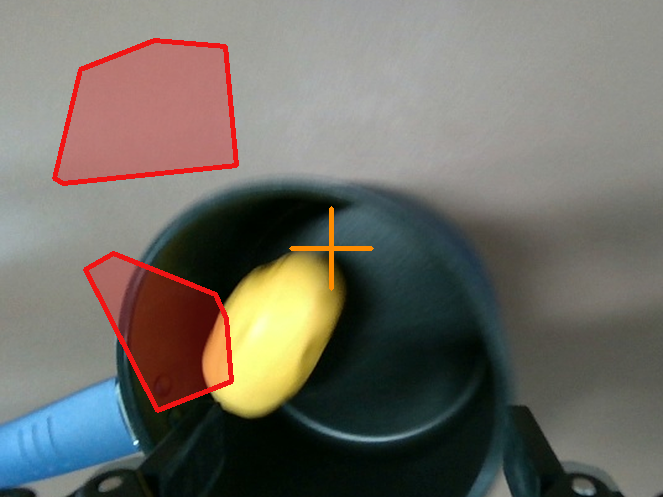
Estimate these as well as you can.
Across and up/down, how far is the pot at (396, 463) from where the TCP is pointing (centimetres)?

Approximately 1.0 cm to the right and 5.7 cm down.

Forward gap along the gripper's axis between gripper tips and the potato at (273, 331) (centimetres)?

Approximately 4.3 cm.

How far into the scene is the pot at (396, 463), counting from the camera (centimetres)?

Somewhere near 23.4 cm.

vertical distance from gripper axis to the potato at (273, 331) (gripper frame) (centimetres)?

It's 1.6 cm up.

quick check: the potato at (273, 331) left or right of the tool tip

Left.

